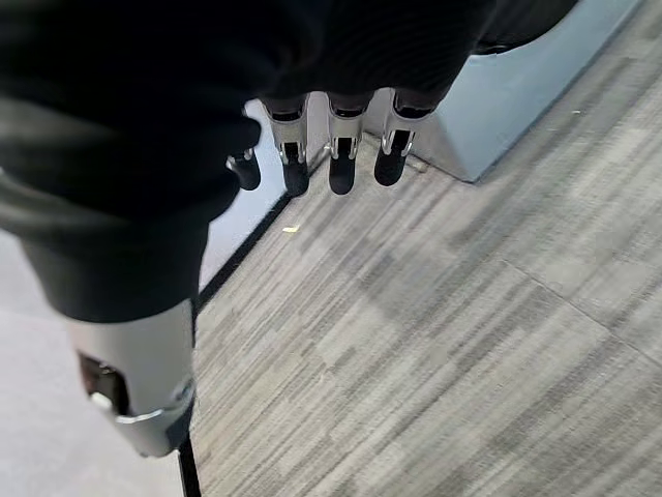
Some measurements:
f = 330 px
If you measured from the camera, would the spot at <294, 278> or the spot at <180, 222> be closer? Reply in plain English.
It's the spot at <180, 222>.
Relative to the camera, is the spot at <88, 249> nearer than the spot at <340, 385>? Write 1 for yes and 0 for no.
1
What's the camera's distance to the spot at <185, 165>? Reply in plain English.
63 mm.
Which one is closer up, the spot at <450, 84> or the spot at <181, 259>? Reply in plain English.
The spot at <181, 259> is nearer the lens.
